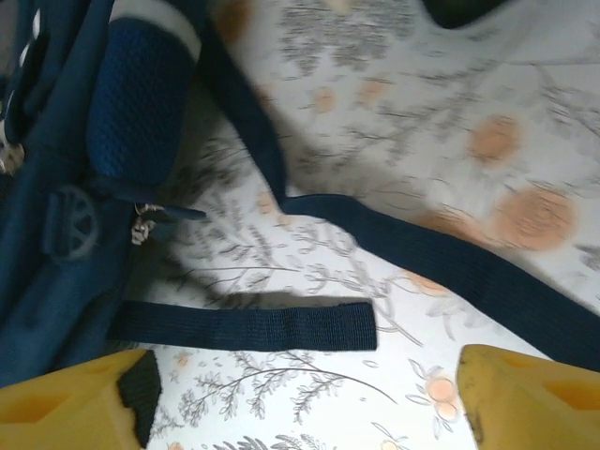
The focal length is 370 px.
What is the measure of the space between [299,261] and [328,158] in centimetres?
6.1

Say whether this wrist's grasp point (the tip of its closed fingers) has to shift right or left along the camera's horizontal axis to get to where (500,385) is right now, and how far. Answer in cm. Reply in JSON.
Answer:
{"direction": "right", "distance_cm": 4.0}

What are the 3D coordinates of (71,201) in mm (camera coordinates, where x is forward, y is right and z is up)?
(167, -107, 11)

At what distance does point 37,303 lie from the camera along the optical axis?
162 millimetres

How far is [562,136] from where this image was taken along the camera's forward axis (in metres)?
0.150

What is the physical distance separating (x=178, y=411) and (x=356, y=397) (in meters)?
0.143

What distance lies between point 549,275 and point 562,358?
0.109 ft

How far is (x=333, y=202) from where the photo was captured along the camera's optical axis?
0.199 m

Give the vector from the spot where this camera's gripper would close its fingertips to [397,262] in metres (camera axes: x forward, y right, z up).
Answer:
(0.089, 0.046, 0.017)

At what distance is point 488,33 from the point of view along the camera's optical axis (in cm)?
16.6

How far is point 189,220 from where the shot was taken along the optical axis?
0.859ft

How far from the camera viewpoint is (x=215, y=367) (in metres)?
0.244

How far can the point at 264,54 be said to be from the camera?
0.232 metres

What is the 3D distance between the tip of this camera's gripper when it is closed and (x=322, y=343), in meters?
0.110

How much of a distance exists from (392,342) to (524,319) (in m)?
0.061

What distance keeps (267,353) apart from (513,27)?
0.212m

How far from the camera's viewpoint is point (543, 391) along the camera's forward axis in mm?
66

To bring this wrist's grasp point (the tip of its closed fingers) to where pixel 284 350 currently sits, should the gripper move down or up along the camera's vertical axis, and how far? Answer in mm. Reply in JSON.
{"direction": "down", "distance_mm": 38}

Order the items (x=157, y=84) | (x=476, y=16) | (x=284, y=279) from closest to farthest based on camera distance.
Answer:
1. (x=476, y=16)
2. (x=157, y=84)
3. (x=284, y=279)

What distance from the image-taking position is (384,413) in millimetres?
184

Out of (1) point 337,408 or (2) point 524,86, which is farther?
(1) point 337,408

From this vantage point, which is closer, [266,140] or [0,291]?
[0,291]

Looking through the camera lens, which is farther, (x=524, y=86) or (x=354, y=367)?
(x=354, y=367)

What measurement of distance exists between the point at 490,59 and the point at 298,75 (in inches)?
4.09

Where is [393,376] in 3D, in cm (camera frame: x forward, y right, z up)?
(18.3, 4.5, -7.6)

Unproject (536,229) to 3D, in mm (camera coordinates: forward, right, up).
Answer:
(154, 99, -2)

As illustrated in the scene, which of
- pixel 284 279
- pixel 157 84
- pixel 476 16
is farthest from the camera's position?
pixel 284 279
